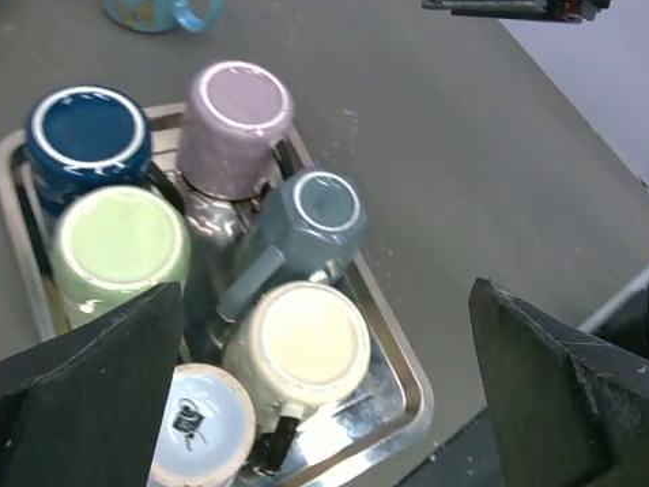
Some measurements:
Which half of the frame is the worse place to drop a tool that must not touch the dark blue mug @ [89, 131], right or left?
left
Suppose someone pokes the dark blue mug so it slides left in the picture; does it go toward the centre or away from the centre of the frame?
away from the centre
